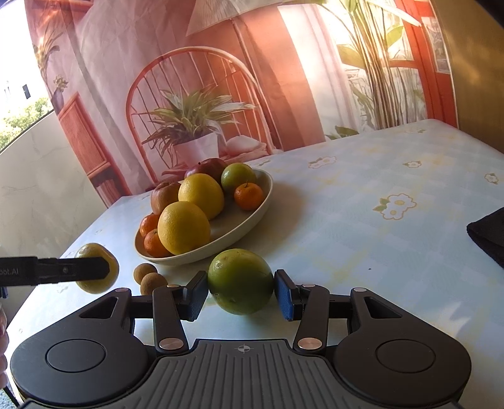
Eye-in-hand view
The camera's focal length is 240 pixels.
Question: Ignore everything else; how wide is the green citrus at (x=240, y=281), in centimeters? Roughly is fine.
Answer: 4

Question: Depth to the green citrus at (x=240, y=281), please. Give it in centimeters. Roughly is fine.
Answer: 13

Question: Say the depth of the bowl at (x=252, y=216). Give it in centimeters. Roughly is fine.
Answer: 23

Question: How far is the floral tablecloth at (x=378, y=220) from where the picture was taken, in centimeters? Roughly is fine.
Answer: 19

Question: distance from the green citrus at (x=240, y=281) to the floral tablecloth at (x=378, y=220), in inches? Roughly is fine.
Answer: 6

